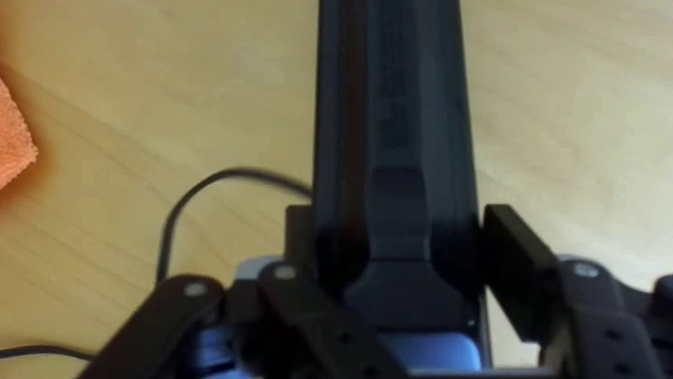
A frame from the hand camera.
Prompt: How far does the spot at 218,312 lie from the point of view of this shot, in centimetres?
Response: It's 11.3 centimetres away.

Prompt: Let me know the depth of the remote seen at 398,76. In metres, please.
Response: 0.159 metres or so.

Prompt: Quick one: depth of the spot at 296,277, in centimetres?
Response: 12.2 centimetres from the camera.

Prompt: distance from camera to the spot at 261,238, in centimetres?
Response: The camera is 26.6 centimetres from the spot at 261,238.

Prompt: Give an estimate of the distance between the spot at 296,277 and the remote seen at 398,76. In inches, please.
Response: My estimate is 2.6 inches.

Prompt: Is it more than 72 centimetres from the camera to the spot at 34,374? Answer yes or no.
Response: No.

